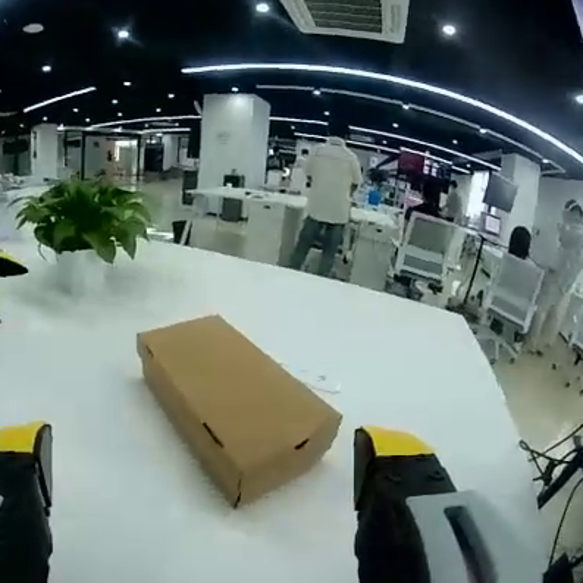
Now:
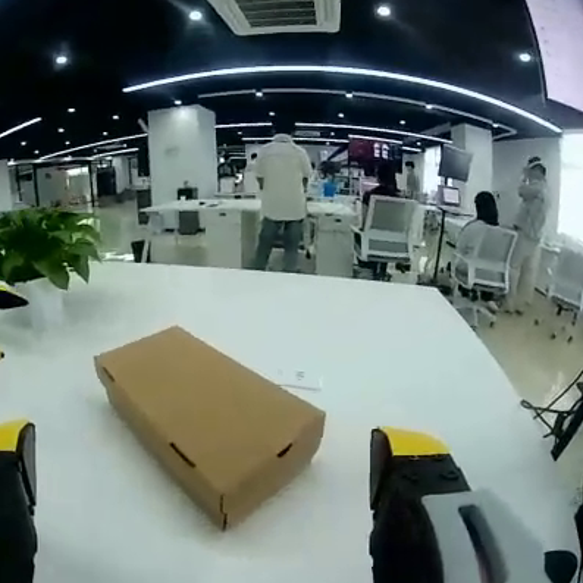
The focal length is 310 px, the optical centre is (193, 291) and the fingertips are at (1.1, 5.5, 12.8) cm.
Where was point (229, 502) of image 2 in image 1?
[245, 483]
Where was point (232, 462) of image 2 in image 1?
[256, 447]
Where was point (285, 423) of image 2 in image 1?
[305, 419]
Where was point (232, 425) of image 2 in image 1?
[260, 414]
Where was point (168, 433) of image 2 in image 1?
[201, 414]
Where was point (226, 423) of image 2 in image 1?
[255, 412]
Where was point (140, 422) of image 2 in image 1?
[175, 401]
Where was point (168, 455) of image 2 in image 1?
[198, 434]
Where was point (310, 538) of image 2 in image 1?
[308, 528]
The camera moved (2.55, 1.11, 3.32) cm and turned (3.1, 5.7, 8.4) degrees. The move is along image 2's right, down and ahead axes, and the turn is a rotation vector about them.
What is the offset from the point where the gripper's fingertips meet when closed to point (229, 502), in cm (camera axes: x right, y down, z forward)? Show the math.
Match in image 1: (245, 483)
Lens distortion: too large to triangulate
Estimated depth: about 23.9 cm
Right of the camera: about 3.4 cm
Down from the camera: about 19.8 cm
Offset = (right, down, depth) - fingertips = (3.4, 19.8, 23.9) - (1.1, 5.5, 12.8) = (2.3, 14.3, 11.1) cm
Between the fingers? no
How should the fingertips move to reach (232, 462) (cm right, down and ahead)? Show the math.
Match in image 1: (256, 447)
Lens distortion: too large to triangulate
Estimated depth: about 25.6 cm
Right of the camera: about 3.6 cm
Down from the camera: about 16.0 cm
Offset = (right, down, depth) - fingertips = (3.6, 16.0, 25.6) - (1.1, 5.5, 12.8) = (2.5, 10.5, 12.8) cm
Between the fingers? no
